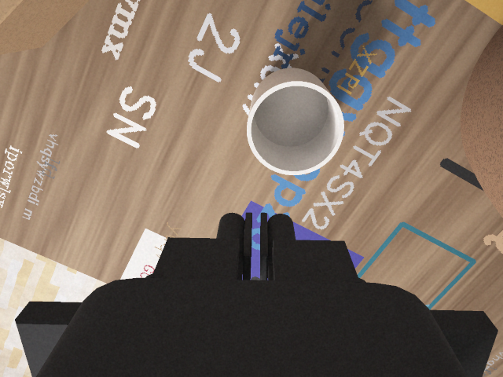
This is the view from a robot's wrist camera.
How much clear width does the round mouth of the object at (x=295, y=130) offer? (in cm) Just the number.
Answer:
4.6
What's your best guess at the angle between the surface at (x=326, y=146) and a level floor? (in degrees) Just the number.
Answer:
90
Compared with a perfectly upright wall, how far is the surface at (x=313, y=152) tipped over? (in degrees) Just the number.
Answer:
0
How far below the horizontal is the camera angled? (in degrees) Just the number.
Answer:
65
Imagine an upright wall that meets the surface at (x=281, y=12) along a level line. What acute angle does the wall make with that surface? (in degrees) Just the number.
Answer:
90
